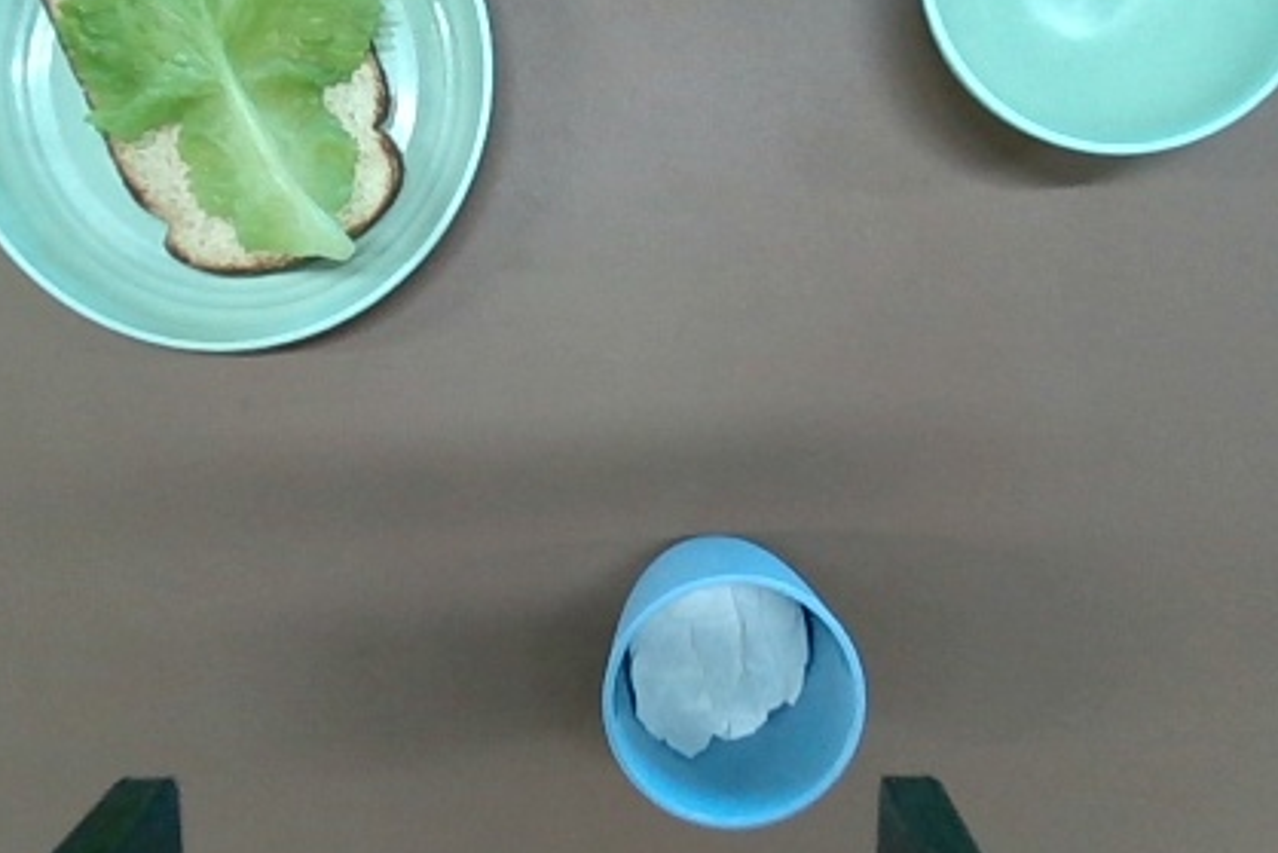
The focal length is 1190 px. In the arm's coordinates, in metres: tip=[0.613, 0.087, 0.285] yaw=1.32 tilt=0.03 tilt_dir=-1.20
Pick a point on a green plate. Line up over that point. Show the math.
Green plate: at (32, 160)
Going straight down, the gripper lands at: (599, 441)
Error right in the image ≈ -0.207 m
Error up in the image ≈ 0.109 m
Image right, in the arm's axes = (cos(yaw), sin(yaw)) = (cos(1.32), sin(1.32)) = (0.248, 0.969)
Image up, in the arm's axes = (-sin(yaw), cos(yaw)) = (-0.969, 0.248)
Move = error right × image right + error up × image up = -0.207 × (0.248, 0.969) + 0.109 × (-0.969, 0.248) = (-0.157, -0.174) m
Goal = tip + move = (0.613, 0.087) + (-0.157, -0.174) = (0.456, -0.087) m
Length of the move = √((-0.157)² + (-0.174)²) = 0.234 m
Lined up before the move (within 0.02 m)? 0.234 ≥ 0.02, so no
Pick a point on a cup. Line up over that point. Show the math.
Cup: at (744, 784)
Going straight down, the gripper lands at: (599, 441)
Error right in the image ≈ 0.048 m
Error up in the image ≈ -0.098 m
Image right, in the arm's axes = (cos(yaw), sin(yaw)) = (cos(1.32), sin(1.32)) = (0.248, 0.969)
Image up, in the arm's axes = (-sin(yaw), cos(yaw)) = (-0.969, 0.248)
Move = error right × image right + error up × image up = 0.048 × (0.248, 0.969) + (-0.098) × (-0.969, 0.248) = (0.107, 0.022) m
Goal = tip + move = (0.613, 0.087) + (0.107, 0.022) = (0.720, 0.109) m
Length of the move = √(0.107² + 0.022²) = 0.109 m
Lined up before the move (within 0.02 m)? 0.109 ≥ 0.02, so no
